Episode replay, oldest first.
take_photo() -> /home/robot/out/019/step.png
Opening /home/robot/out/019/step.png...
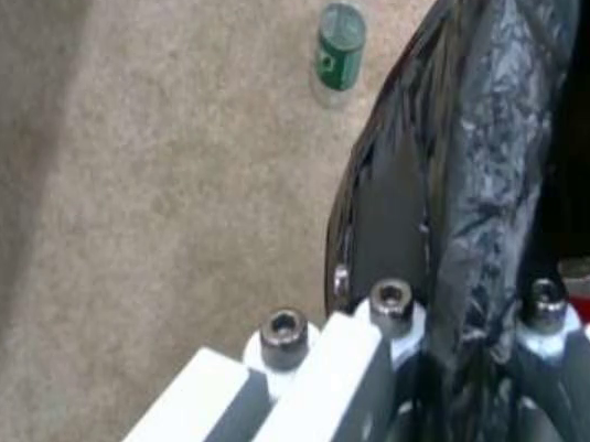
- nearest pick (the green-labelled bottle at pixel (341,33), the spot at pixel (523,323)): the spot at pixel (523,323)
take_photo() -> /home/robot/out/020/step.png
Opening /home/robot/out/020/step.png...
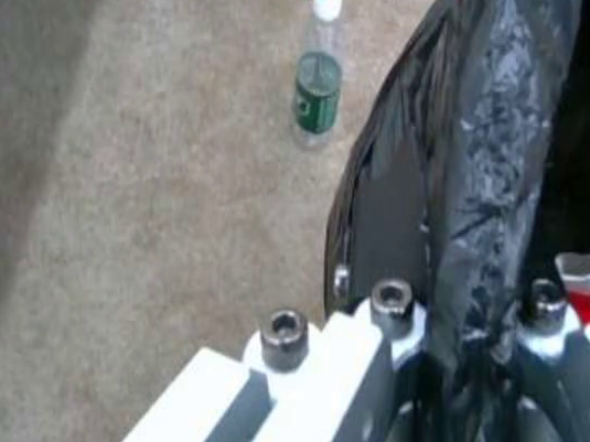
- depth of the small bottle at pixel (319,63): 64.2 centimeters
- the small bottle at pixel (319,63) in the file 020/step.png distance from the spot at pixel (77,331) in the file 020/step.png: 33.3 centimeters
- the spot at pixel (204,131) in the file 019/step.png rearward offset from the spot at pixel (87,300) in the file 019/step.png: 9.1 centimeters
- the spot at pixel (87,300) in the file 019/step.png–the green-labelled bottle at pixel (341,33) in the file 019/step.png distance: 33.0 centimeters
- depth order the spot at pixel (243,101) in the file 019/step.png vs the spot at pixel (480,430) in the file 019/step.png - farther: the spot at pixel (243,101) in the file 019/step.png
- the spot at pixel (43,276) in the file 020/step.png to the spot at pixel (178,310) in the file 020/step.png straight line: 13.7 centimeters
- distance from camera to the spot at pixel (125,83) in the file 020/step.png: 72.9 centimeters
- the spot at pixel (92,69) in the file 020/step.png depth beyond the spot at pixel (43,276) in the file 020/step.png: 12.7 centimeters
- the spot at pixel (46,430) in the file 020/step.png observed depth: 54.4 centimeters
